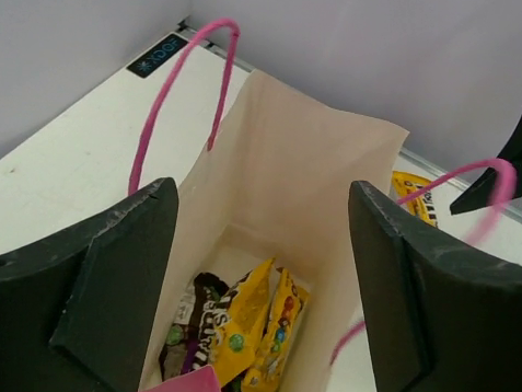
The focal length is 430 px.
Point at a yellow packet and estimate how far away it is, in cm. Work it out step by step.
Position in the image: (242, 309)
Edge pixels: (213, 318), (263, 325)
Size in pixels = √((263 - 213)² + (325 - 318)²) = 50 px
Real size ≈ 4.6 cm
Depth = focal length × real size / size in pixels = 430 × 4.6 / 50 = 39.6 cm
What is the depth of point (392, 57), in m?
0.596
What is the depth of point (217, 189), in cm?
32.7
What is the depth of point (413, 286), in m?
0.079
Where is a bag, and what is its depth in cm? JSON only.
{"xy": [264, 196], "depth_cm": 38.4}
